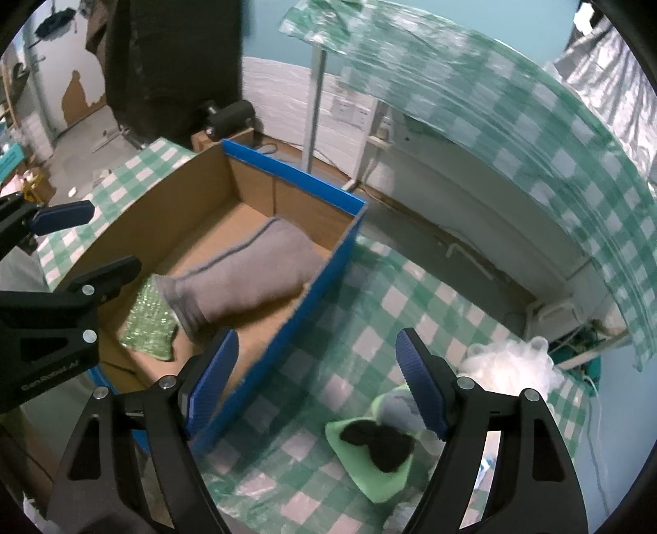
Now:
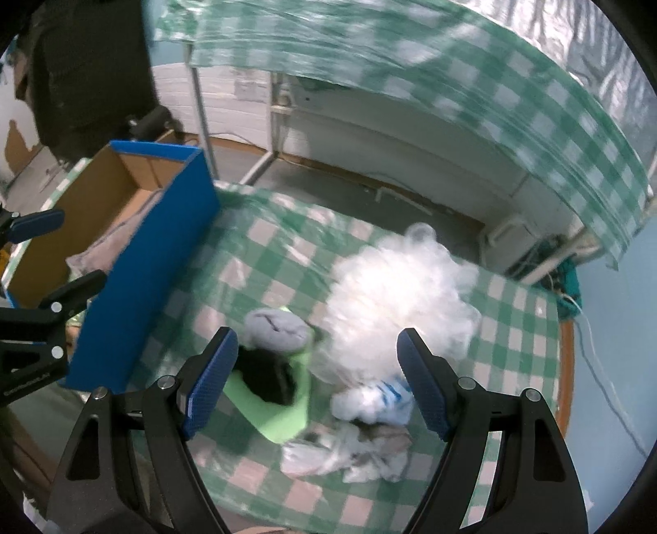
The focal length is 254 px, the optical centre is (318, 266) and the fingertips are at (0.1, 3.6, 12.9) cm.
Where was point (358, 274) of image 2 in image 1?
[490, 373]
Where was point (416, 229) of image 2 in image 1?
[534, 339]
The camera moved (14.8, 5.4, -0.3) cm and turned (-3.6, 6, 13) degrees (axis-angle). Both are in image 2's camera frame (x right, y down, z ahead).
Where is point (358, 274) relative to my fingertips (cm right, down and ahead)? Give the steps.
In image 1: (490, 373)
Lens distortion: too large to triangulate
Depth ≈ 23.5 cm
Right of the camera = (x - centre x) × depth / focal length = (358 - 318) × 23.5 / 254 = 3.7 cm
Down from the camera = (y - centre y) × depth / focal length = (274 - 266) × 23.5 / 254 = 0.7 cm
From the fingertips = (right, down, depth) - fingertips = (3.7, 0.7, 23.5) - (0.1, 3.6, 12.9) = (3.6, -2.9, 10.6) cm
If I closed now, would that point be between the fingertips? no
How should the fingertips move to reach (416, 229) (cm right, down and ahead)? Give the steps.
In image 1: (534, 339)
Lens distortion: too large to triangulate
Depth ≈ 23.7 cm
Right of the camera ≈ 9.7 cm
Down from the camera ≈ -3.7 cm
From the fingertips = (right, down, depth) - fingertips = (9.7, -3.7, 23.7) - (0.1, 3.6, 12.9) = (9.6, -7.3, 10.8) cm
If I closed now, would that point be between the fingertips? no
